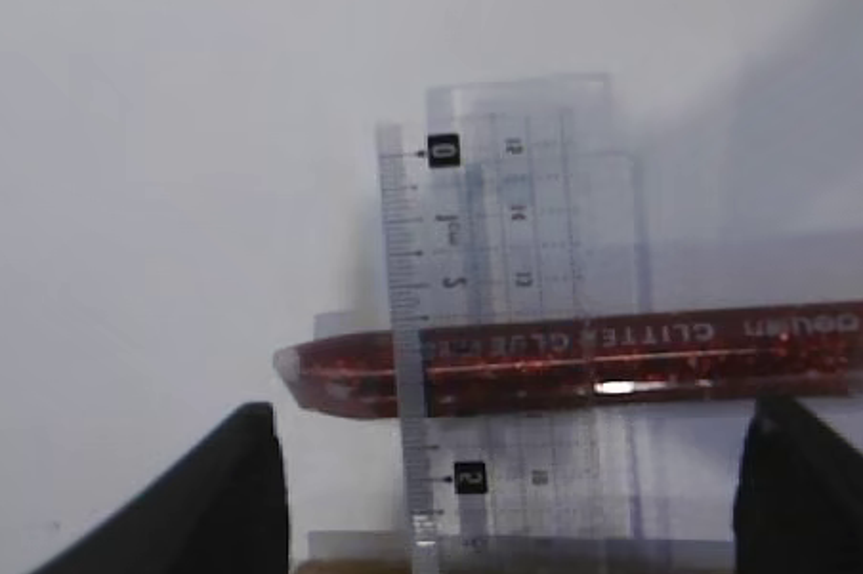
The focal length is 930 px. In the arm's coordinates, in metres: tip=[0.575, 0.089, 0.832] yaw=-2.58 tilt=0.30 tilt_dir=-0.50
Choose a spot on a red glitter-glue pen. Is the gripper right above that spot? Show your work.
Red glitter-glue pen: pixel (703, 351)
Going straight down, the gripper lands at: (526, 369)
Offset right in the image ≈ 0.027 m
Offset up in the image ≈ 0.003 m
Image right, in the arm's axes = (cos(yaw), sin(yaw)) = (cos(-2.58), sin(-2.58)) = (-0.846, -0.533)
Image up, in the arm's axes = (-sin(yaw), cos(yaw)) = (0.533, -0.846)
Move = offset right × image right + offset up × image up = 0.027 × (-0.846, -0.533) + 0.003 × (0.533, -0.846) = (-0.021, -0.017) m
Target = tip + move = (0.575, 0.089) + (-0.021, -0.017) = (0.554, 0.072) m
Length of the move = √((-0.021)² + (-0.017)²) = 0.027 m
Lined up (within 0.02 m)? 0.027 ≥ 0.02, so no
